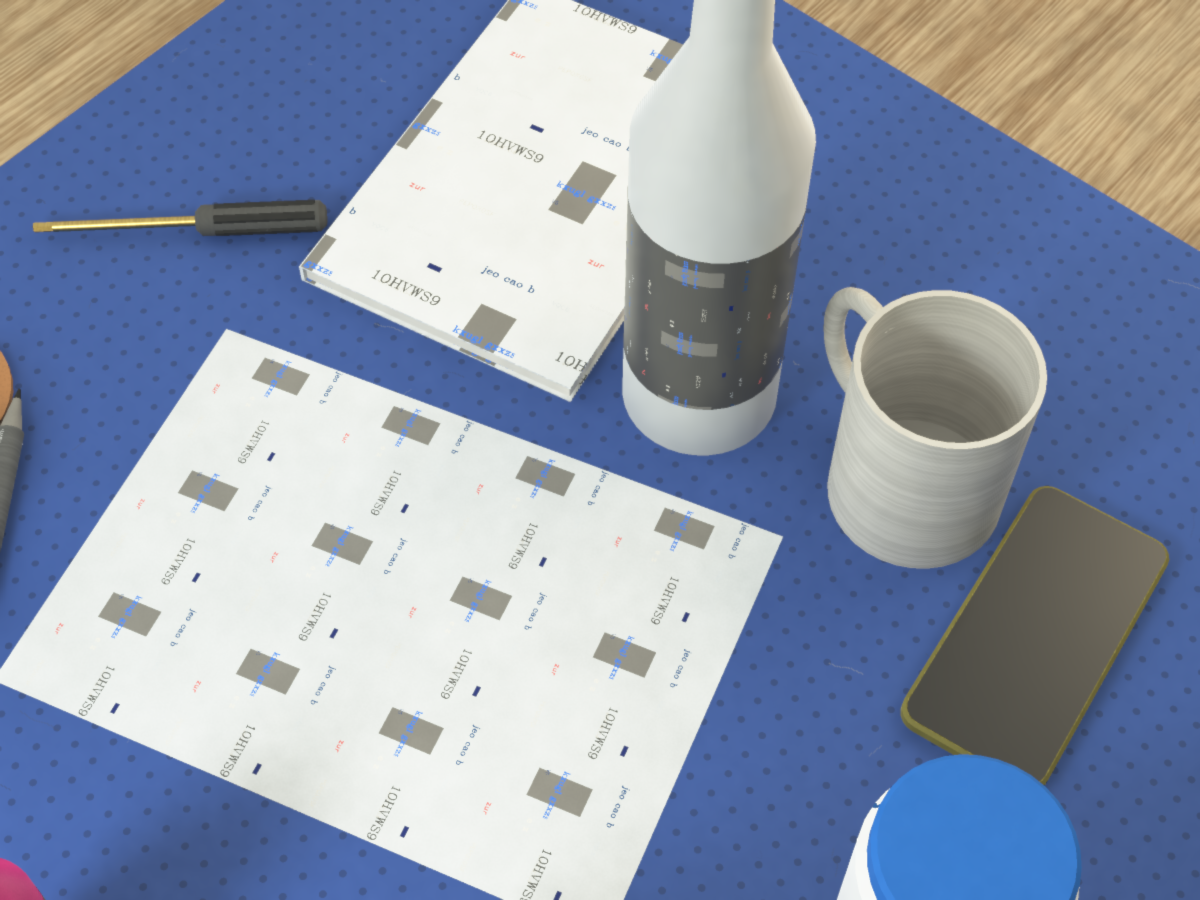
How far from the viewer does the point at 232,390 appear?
36.42 inches

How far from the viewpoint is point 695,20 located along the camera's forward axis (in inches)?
27.87

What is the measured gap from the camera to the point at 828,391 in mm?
927

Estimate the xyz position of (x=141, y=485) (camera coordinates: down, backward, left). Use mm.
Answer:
(17, -896, 218)

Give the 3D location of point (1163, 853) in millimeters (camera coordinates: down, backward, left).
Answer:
(171, -802, -239)

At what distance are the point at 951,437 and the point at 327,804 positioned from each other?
1.119 feet

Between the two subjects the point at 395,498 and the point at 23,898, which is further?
the point at 395,498

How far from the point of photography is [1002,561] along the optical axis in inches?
34.16

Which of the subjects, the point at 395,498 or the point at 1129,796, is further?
the point at 395,498

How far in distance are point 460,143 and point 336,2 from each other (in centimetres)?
13.8

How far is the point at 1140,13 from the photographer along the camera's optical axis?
2.121 metres

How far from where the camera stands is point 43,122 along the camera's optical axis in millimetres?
2027

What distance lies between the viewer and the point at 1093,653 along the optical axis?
0.843 meters

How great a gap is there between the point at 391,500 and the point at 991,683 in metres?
0.289

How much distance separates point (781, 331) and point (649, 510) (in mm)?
108

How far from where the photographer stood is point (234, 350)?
36.92 inches

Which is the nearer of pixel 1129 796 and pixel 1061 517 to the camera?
pixel 1129 796
